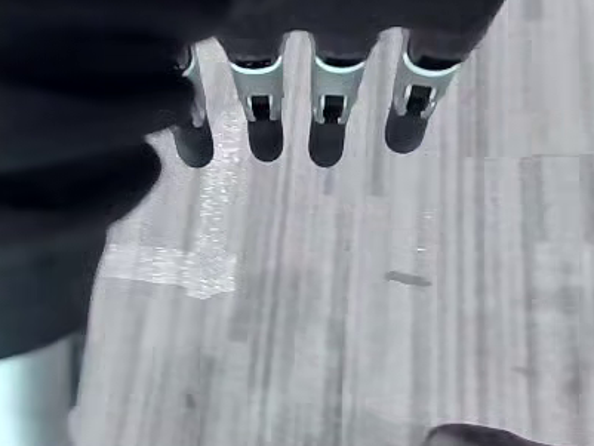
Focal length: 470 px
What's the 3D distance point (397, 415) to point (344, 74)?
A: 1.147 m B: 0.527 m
B
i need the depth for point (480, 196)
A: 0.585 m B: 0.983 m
A
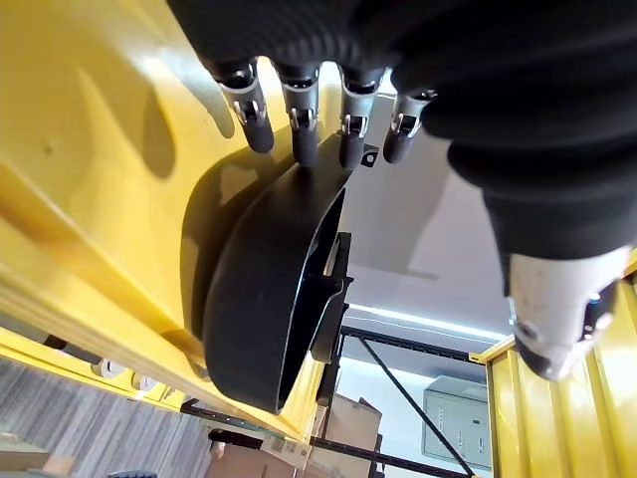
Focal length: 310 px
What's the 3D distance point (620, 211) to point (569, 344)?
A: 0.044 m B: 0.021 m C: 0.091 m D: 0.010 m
C
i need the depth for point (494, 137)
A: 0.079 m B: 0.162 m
A
